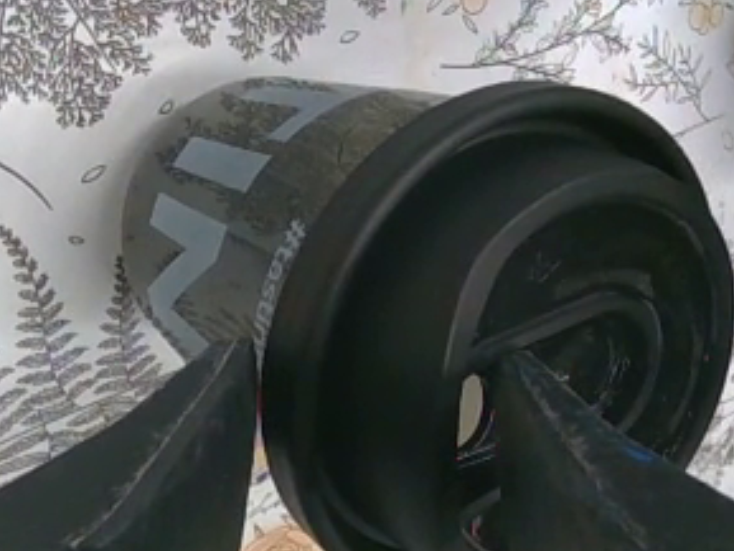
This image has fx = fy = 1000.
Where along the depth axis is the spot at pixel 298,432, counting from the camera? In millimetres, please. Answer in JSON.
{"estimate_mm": 138}
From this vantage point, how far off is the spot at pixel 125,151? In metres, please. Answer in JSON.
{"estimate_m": 0.214}
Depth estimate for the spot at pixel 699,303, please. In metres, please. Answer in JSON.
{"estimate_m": 0.168}
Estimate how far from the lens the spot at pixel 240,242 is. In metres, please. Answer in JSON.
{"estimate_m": 0.164}
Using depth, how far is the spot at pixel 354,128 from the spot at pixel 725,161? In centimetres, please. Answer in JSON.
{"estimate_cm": 24.2}
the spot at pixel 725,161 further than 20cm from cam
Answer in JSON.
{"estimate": true}
